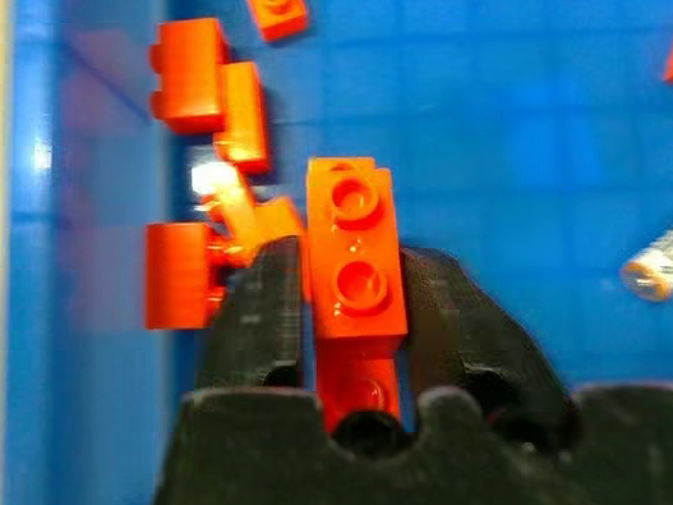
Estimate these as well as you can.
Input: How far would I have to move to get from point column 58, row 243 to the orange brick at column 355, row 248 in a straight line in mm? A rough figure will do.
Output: Roughly 58 mm
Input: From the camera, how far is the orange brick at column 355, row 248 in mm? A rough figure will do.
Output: Roughly 101 mm
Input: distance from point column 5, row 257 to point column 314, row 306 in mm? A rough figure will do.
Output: Roughly 60 mm
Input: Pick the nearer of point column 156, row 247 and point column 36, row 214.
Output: Point column 36, row 214
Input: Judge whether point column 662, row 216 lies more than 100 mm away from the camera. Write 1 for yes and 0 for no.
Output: 1
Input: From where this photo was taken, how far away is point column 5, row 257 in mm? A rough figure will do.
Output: Roughly 92 mm
